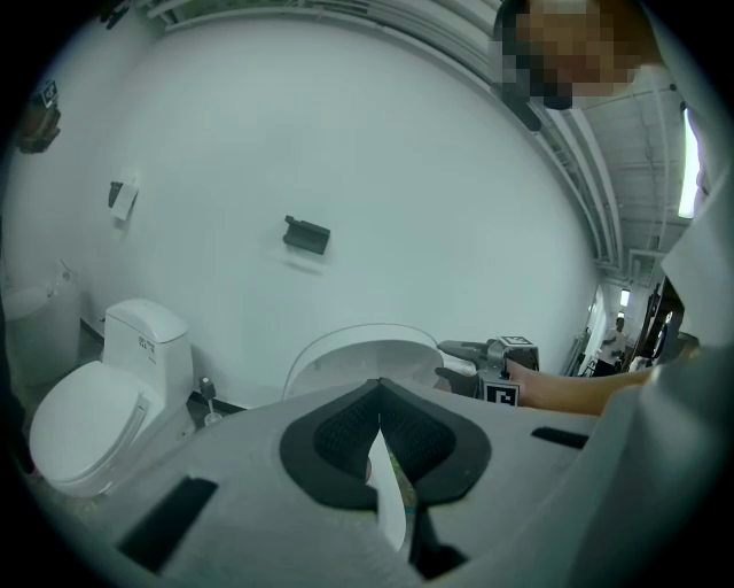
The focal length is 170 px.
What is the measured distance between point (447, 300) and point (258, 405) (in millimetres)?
1175

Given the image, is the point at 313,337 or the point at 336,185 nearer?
the point at 336,185

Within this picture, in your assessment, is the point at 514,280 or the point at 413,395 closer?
the point at 413,395

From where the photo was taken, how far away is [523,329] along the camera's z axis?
1123 millimetres

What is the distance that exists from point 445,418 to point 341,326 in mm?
730

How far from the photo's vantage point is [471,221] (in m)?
0.799

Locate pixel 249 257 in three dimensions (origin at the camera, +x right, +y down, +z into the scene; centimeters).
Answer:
(-49.4, -14.8, 61.1)

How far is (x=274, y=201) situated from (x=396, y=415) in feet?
2.541

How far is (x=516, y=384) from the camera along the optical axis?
18.0 cm

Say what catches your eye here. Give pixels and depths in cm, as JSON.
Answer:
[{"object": "plain white wall", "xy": [345, 138], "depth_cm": 58.6}]

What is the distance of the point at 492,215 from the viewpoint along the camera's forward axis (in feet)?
2.697

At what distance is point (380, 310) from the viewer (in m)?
0.790

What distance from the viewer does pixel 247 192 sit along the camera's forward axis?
550mm

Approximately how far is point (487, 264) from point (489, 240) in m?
0.138

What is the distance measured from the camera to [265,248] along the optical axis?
62.0cm

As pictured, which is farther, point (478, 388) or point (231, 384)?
point (231, 384)

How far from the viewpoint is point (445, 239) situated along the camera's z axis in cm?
78.7

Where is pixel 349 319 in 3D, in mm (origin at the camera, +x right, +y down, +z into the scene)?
(-99, 115, 766)
